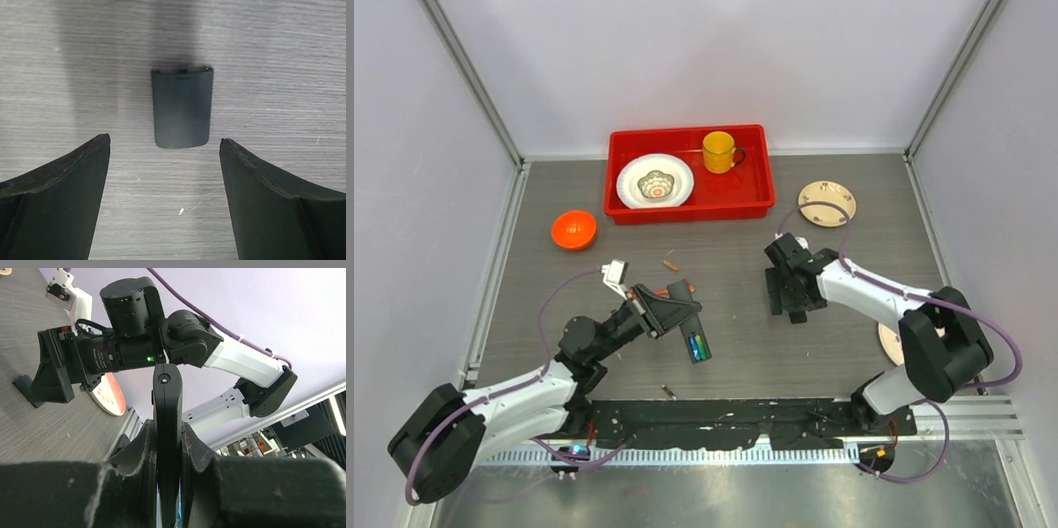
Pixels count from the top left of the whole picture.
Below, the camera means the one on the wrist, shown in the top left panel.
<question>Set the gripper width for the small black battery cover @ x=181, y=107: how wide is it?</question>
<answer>Approx. 4 cm</answer>
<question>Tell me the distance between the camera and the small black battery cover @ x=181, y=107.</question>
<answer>Approx. 17 cm</answer>
